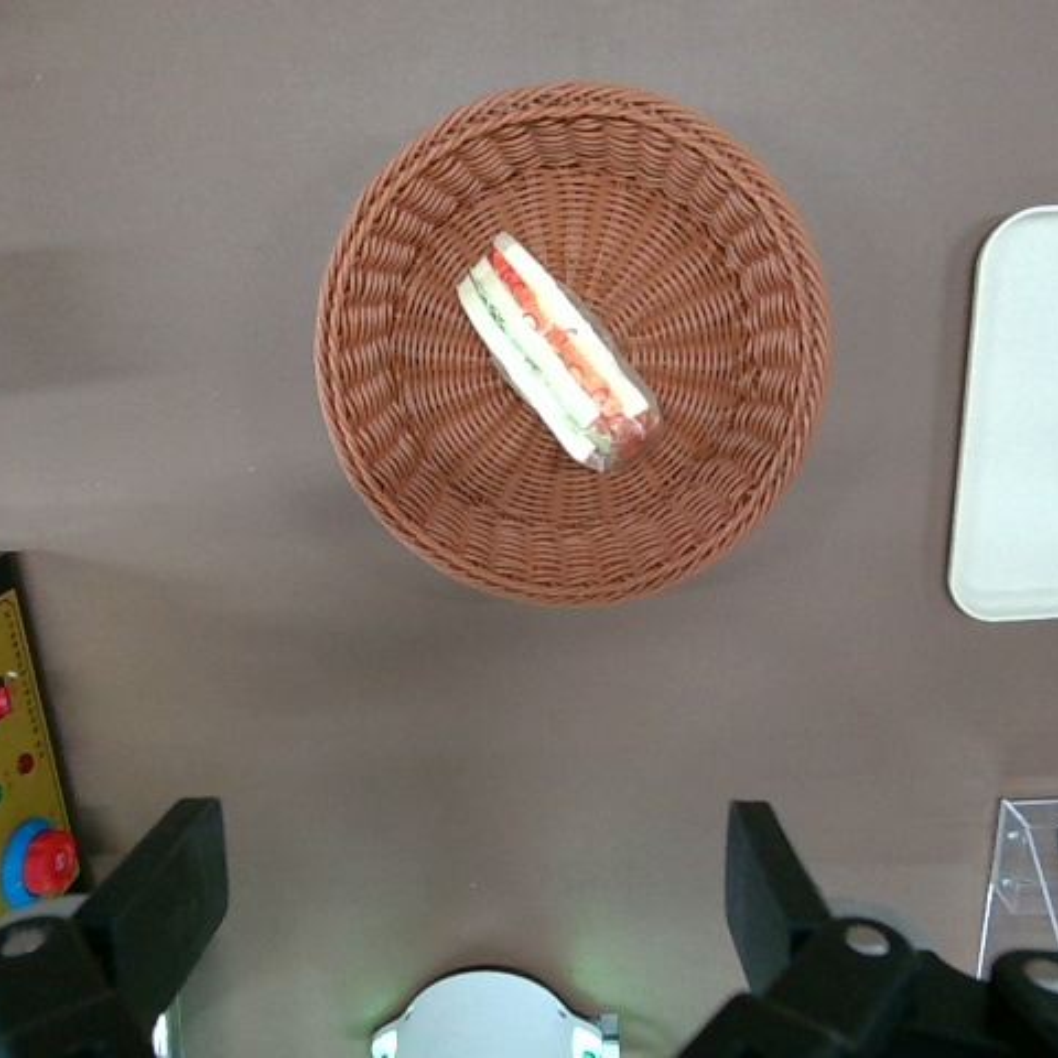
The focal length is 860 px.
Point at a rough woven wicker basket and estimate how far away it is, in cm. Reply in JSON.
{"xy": [413, 474], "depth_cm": 54.1}
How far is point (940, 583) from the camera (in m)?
0.583
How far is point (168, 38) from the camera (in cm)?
48.7
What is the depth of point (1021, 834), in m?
0.640
